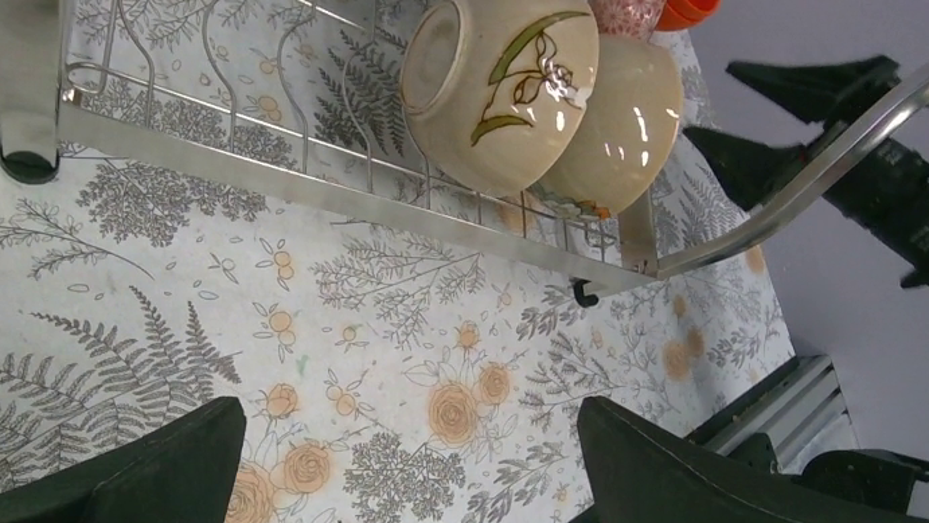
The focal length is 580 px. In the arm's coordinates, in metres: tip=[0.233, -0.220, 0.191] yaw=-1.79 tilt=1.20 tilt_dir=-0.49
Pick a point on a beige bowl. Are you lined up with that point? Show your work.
Beige bowl: pixel (500, 59)
Where the gripper would land if lowered vertically: (218, 436)
Offset right in the image ≈ 0.080 m
Offset up in the image ≈ 0.171 m
Image right, in the arm's axes = (cos(yaw), sin(yaw)) = (cos(-1.79), sin(-1.79)) = (-0.217, -0.976)
Image up, in the arm's axes = (-sin(yaw), cos(yaw)) = (0.976, -0.217)
Move = offset right × image right + offset up × image up = 0.080 × (-0.217, -0.976) + 0.171 × (0.976, -0.217) = (0.150, -0.115) m
Goal = tip + move = (0.233, -0.220) + (0.150, -0.115) = (0.383, -0.335) m
Distance to move = √(0.150² + (-0.115)²) = 0.189 m
Lined up (within 0.02 m)? 0.189 ≥ 0.02, so no
